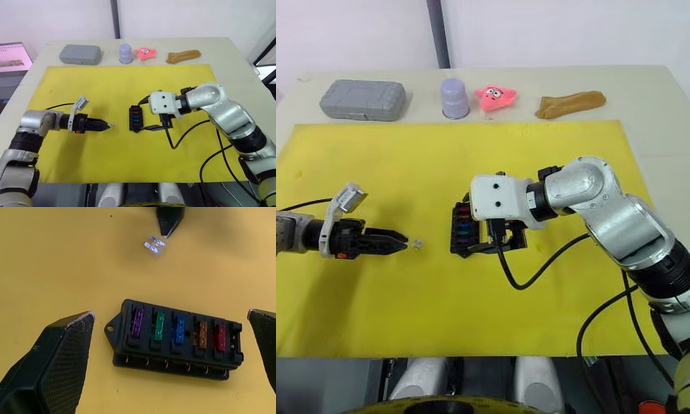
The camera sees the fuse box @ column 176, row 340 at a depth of seventeen centimetres.
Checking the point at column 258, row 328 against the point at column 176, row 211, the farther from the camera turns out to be the point at column 176, row 211.
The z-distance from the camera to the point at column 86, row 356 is ten centimetres.
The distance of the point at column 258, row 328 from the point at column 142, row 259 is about fourteen centimetres.
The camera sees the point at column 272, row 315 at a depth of nine centimetres.
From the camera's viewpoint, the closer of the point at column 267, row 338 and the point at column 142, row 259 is the point at column 267, row 338.
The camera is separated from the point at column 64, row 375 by seven centimetres.
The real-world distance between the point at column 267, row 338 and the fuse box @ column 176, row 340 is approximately nine centimetres.
